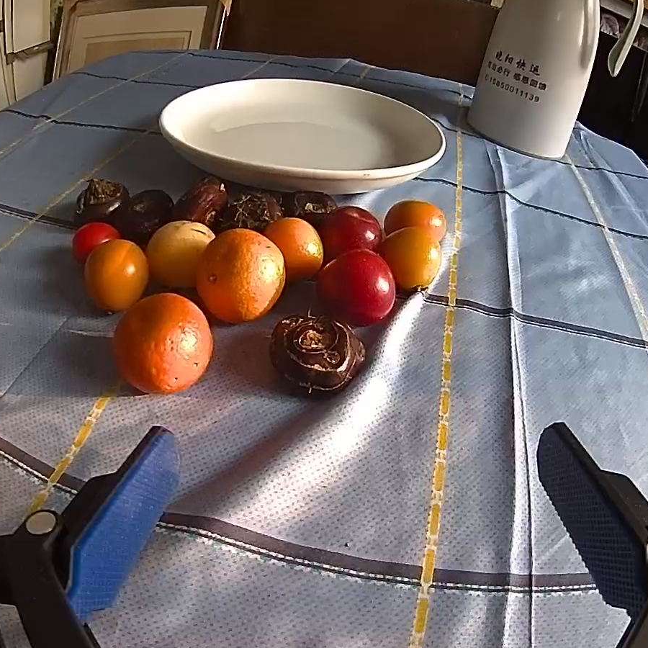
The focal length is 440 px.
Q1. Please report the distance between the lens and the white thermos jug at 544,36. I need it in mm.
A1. approximately 409 mm

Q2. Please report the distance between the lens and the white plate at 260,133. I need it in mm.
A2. approximately 397 mm

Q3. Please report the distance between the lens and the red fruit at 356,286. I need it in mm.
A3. approximately 221 mm

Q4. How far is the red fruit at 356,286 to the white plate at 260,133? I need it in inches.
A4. approximately 10.0 in

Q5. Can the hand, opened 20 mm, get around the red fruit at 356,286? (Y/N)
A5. N

